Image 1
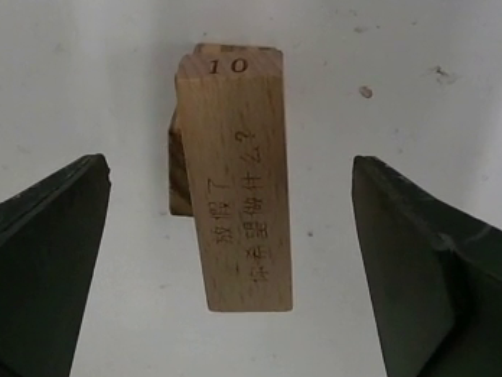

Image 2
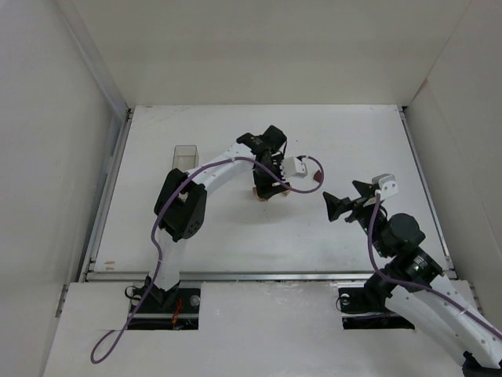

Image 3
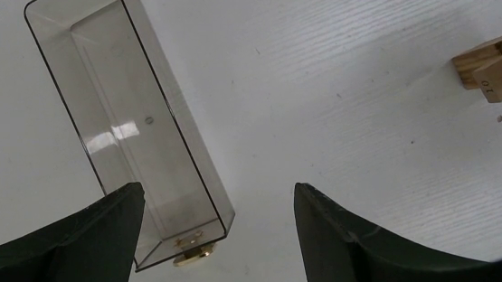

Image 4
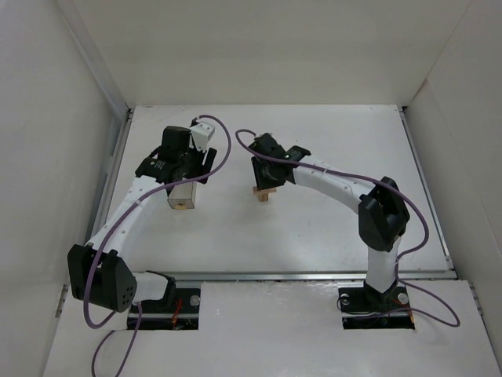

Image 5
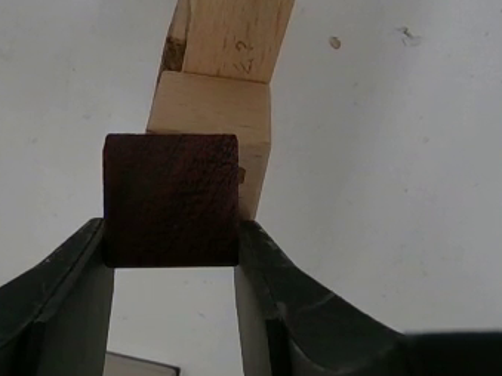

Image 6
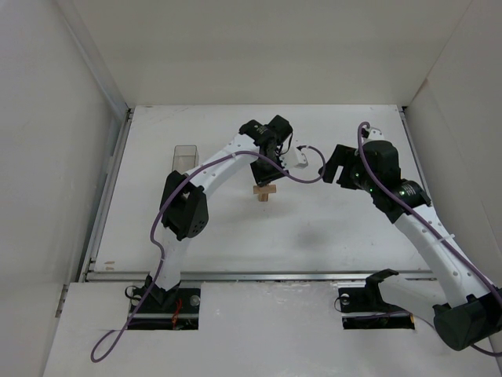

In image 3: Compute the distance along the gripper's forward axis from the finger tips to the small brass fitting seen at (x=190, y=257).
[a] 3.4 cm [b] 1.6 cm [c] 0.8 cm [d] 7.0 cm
a
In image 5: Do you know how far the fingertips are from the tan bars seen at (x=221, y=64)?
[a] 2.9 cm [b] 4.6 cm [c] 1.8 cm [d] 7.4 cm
b
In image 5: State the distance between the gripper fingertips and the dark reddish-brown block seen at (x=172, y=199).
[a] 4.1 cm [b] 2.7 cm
b
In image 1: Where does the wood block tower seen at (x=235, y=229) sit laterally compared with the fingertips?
right by 0.3 cm
